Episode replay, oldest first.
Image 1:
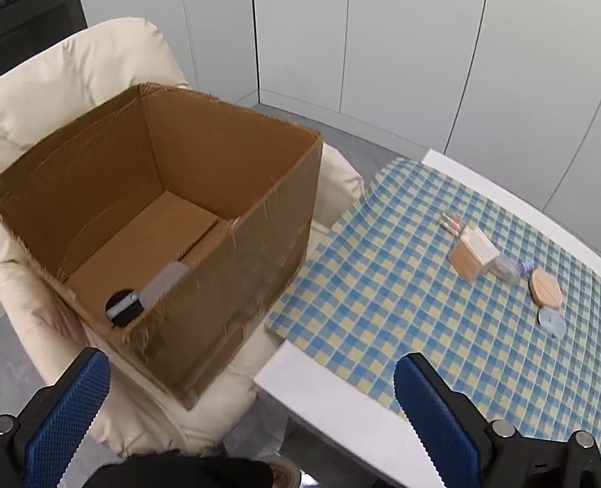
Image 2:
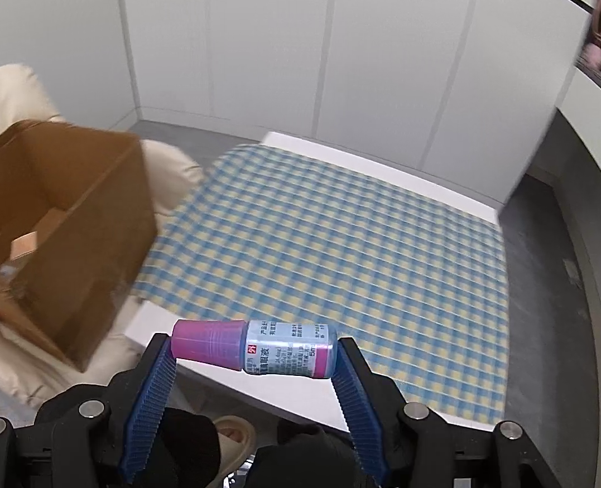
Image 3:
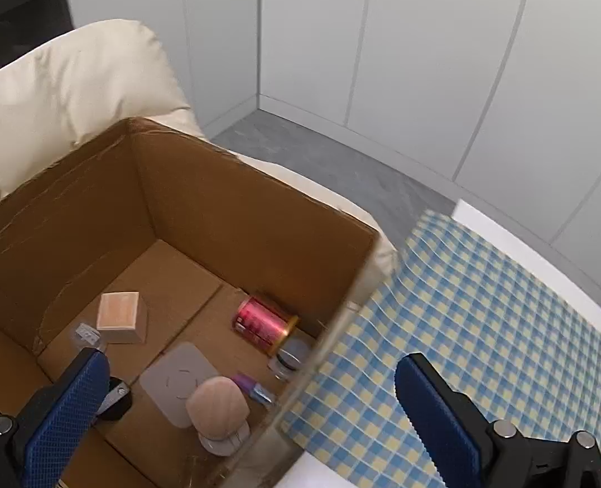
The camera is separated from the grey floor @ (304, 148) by 134.2 centimetres.
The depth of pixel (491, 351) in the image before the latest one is 47.0 centimetres.
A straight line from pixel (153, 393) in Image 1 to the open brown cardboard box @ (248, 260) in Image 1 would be 22.2 centimetres long.
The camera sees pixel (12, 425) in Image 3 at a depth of 5.1 centimetres.
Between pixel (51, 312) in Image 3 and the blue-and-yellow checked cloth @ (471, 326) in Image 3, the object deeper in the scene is the blue-and-yellow checked cloth @ (471, 326) in Image 3.
